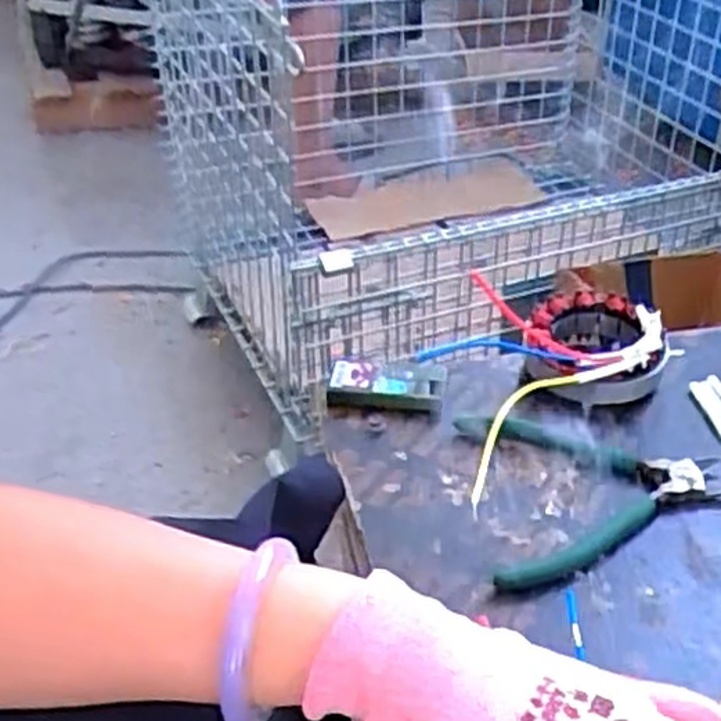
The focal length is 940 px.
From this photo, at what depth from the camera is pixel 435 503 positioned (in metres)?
0.486

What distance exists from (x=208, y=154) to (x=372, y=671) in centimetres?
125.9

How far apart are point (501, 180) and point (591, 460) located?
56.09 inches

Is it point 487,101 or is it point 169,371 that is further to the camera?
point 487,101

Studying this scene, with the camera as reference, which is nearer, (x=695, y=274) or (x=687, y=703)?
(x=687, y=703)

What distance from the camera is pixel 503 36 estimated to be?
1741mm

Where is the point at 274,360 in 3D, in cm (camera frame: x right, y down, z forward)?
(-11.3, 0.2, 134.1)

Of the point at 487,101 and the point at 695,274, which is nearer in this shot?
the point at 695,274

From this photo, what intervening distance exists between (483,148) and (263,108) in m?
0.647

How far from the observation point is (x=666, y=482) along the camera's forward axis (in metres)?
0.480

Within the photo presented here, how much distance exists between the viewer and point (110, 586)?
1.107ft

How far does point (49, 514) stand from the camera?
36.6cm

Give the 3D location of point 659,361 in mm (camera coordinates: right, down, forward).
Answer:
(176, 1, 532)

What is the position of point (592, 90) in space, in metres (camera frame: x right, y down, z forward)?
(0.442, -0.509, 1.748)

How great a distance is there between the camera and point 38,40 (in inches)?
89.77

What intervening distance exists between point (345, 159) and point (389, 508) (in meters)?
1.503

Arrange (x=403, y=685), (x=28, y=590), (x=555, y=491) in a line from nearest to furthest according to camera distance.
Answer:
(x=403, y=685)
(x=28, y=590)
(x=555, y=491)

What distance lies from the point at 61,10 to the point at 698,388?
208.0 cm

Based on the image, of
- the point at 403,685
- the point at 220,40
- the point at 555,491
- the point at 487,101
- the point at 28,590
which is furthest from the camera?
the point at 487,101

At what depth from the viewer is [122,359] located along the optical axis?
5.382 ft

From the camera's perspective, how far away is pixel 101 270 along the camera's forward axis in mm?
1788

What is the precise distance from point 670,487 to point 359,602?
0.225m

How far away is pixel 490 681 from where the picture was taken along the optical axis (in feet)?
1.004
